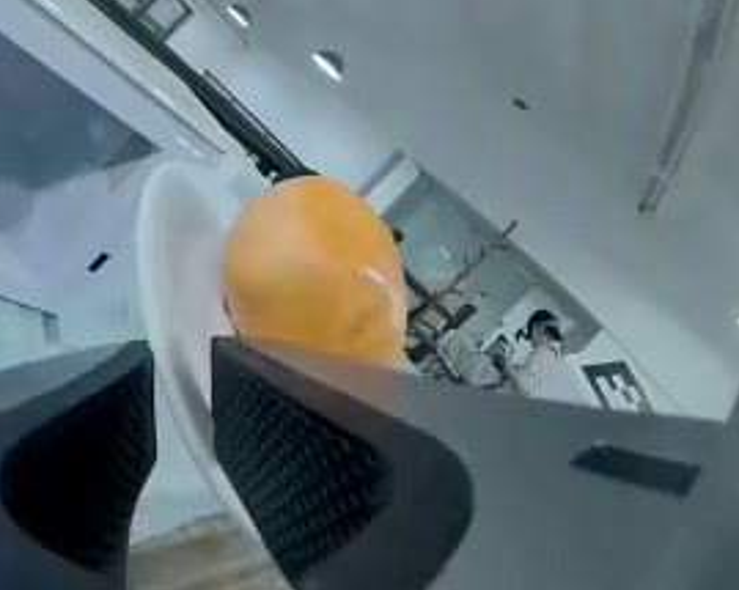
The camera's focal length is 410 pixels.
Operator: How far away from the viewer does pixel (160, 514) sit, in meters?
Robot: 0.388 metres
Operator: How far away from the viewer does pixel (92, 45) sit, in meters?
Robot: 0.170 metres
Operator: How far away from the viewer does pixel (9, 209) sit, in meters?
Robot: 0.286 metres
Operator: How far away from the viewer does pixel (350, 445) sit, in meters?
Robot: 0.083 metres
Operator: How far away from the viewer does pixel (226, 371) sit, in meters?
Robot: 0.109 metres
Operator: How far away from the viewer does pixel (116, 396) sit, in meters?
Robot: 0.087 metres
